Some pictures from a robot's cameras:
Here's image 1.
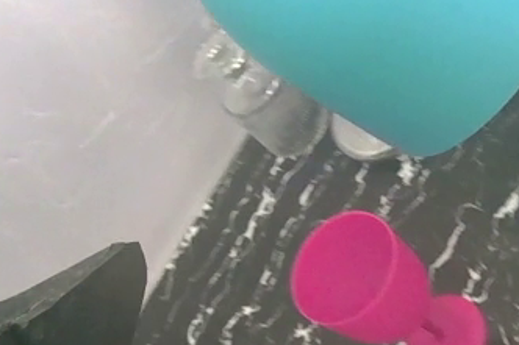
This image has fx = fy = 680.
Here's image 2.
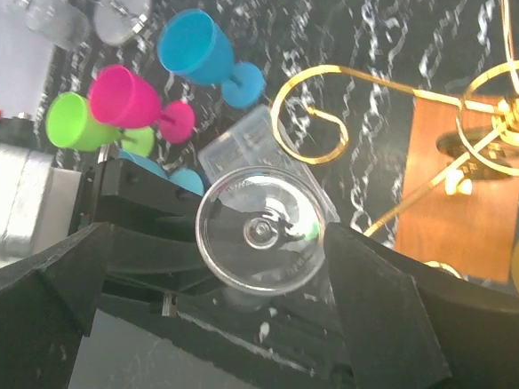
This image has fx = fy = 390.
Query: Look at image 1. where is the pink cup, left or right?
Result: right
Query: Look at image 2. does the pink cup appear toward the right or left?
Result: left
